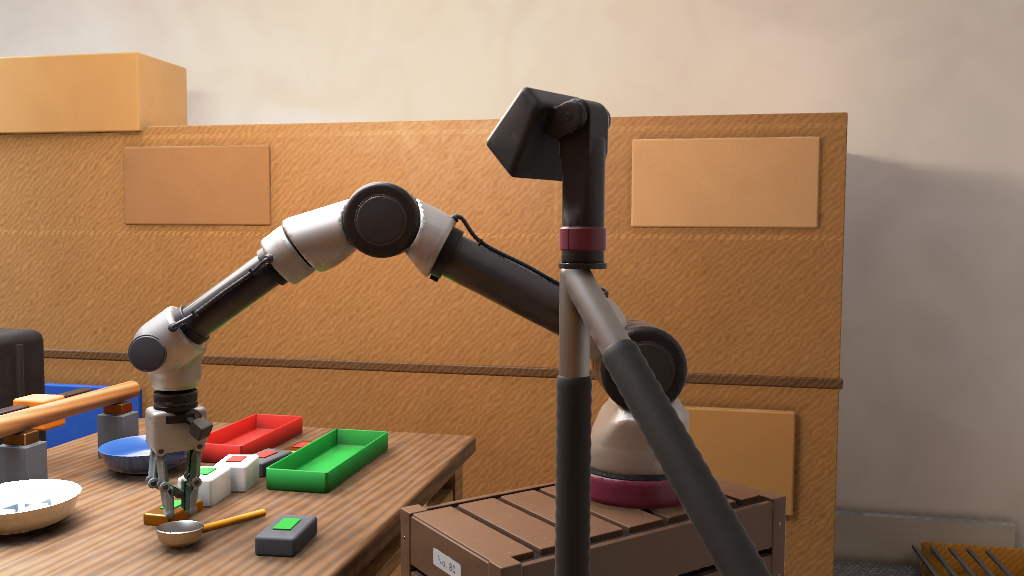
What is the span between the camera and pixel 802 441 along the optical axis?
259.2 cm

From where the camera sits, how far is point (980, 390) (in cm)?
318.2

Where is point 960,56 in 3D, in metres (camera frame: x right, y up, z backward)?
(1.633, 0.843, -3.125)

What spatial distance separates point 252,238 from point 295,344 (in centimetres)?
38.7

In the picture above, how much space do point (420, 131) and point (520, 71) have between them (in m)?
0.837

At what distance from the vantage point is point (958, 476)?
3215mm

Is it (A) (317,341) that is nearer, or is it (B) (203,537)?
(B) (203,537)

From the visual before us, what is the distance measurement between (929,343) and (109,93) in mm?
3082

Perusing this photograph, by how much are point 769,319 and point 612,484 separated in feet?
5.046

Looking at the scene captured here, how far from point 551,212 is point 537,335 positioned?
0.392m

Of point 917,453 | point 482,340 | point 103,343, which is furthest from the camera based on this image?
point 917,453

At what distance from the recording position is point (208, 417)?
117.20 inches

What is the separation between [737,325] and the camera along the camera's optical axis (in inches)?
102.70

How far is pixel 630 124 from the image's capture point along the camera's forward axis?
2634 millimetres

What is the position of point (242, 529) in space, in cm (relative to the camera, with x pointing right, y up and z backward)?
(-41.8, -37.4, -133.0)

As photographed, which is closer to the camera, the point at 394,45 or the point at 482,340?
the point at 482,340

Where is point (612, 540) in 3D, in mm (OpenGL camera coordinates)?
(127, -319, -1085)

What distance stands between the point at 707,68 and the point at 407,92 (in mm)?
1207

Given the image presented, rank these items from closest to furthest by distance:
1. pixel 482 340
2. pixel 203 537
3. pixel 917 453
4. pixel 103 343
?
pixel 203 537 < pixel 482 340 < pixel 103 343 < pixel 917 453

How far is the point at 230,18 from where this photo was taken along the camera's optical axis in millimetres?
3672

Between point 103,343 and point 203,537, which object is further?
point 103,343

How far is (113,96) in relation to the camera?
116.13 inches

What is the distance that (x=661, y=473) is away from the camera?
1206 millimetres
